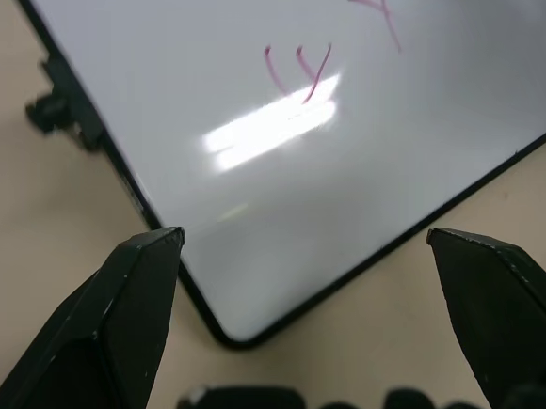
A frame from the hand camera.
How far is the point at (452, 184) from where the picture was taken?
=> 7.1 inches from the camera.
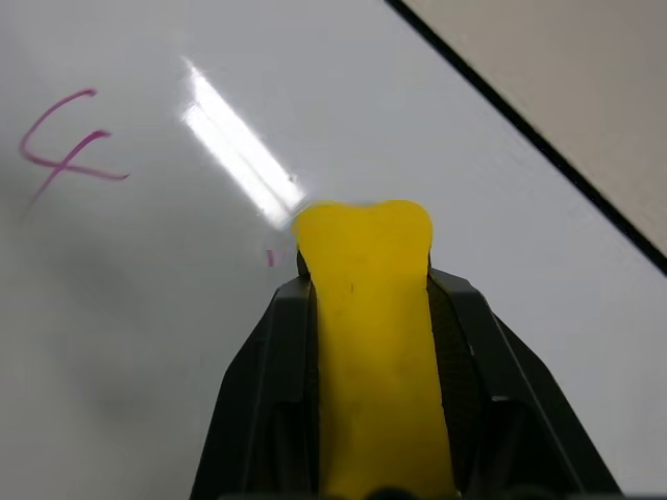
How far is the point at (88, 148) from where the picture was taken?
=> 4.7 inches from the camera.
